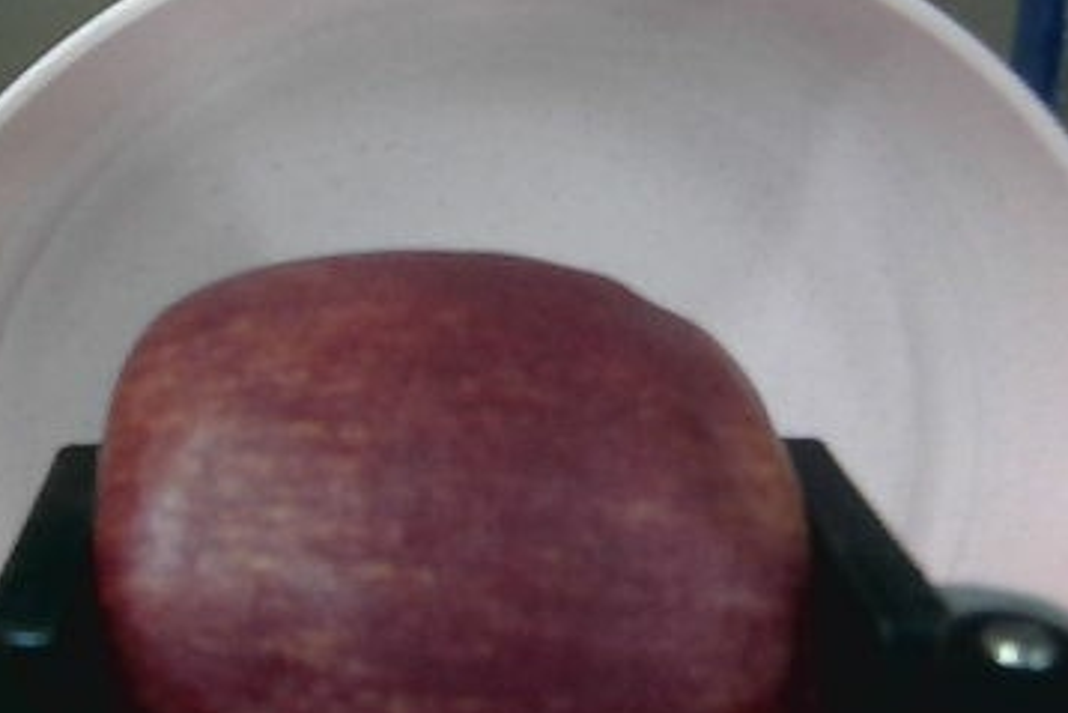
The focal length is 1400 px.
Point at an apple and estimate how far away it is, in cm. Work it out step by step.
Pixel: (454, 556)
Edges: (96, 574), (806, 574)
Apparent size = 806 - 96 = 710 px
True size ≈ 6.3 cm
Distance = focal length * true size / apparent size = 1400 * 6.3 / 710 = 12.4 cm
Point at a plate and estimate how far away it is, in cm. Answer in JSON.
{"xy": [660, 93], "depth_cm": 20.1}
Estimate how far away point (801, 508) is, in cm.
13.1
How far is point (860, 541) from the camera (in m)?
0.127
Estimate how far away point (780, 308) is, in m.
0.217
